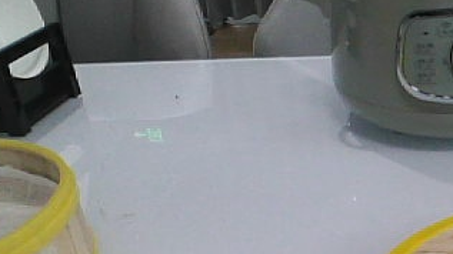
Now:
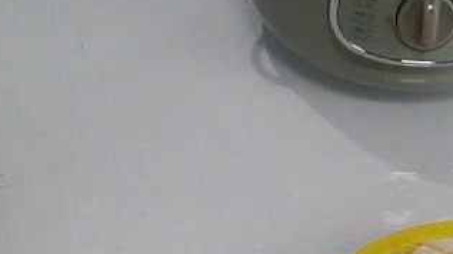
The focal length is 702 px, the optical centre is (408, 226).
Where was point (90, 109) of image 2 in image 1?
[208, 173]
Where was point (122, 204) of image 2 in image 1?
[230, 223]
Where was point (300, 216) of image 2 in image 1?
[380, 220]
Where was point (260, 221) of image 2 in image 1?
[345, 225]
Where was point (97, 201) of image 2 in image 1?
[210, 222]
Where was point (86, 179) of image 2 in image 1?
[202, 211]
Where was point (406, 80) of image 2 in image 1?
out of view
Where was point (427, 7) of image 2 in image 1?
out of view
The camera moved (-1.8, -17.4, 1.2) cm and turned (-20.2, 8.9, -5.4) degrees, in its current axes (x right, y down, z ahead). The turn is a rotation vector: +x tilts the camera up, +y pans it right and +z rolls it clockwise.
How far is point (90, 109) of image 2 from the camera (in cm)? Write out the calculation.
Match in image 1: (208, 173)
Lens distortion: small
Corrected for the turn = (208, 173) rotated by (20.2, -8.9, 5.4) degrees = (74, -136)
Parallax in y = -136 − 109 = -245 px
Pixels from centre = -136 − 226 = -362 px
Depth = (focal length × move down − pixels from centre × move ahead) ÷ parallax = (702 × (-17.4) − (-362) × 1.2) ÷ (-245) = (-12214.8 − (-434.4)) ÷ (-245) = -11780.4 ÷ (-245) = 48.1 cm
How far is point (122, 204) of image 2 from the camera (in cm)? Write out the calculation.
Match in image 1: (230, 223)
Lens distortion: small
Corrected for the turn = (230, 223) rotated by (20.2, -8.9, 5.4) degrees = (103, -69)
Parallax in y = -69 − 204 = -273 px
Pixels from centre = -69 − 226 = -295 px
Depth = (focal length × move down − pixels from centre × move ahead) ÷ parallax = (702 × (-17.4) − (-295) × 1.2) ÷ (-273) = (-12214.8 − (-354)) ÷ (-273) = -11860.8 ÷ (-273) = 43.4 cm
